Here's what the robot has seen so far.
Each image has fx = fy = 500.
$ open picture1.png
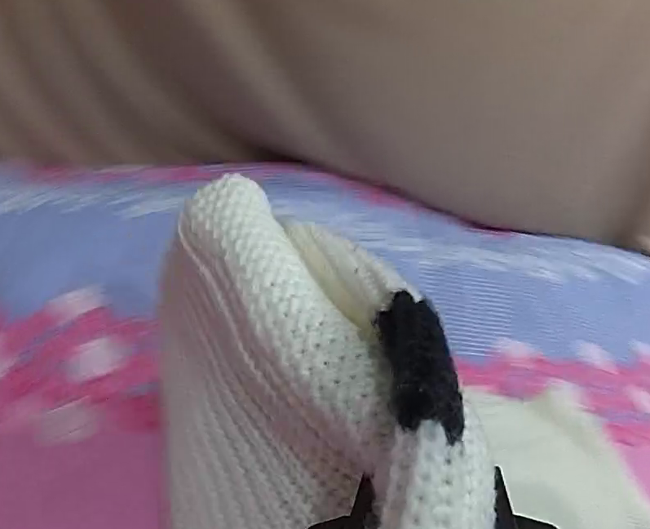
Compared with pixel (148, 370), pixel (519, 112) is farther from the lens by 7 inches.
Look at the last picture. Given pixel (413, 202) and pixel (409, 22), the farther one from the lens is pixel (413, 202).
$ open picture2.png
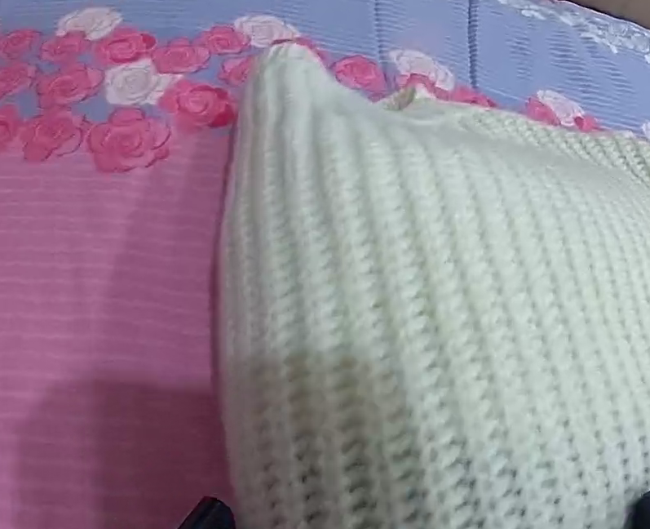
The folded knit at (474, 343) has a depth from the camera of 4 inches.
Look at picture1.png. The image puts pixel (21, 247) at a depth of 15 inches.
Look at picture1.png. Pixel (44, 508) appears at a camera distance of 9 inches.
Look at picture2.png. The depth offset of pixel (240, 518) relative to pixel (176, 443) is -1 inch.
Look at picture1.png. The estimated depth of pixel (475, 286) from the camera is 19 inches.
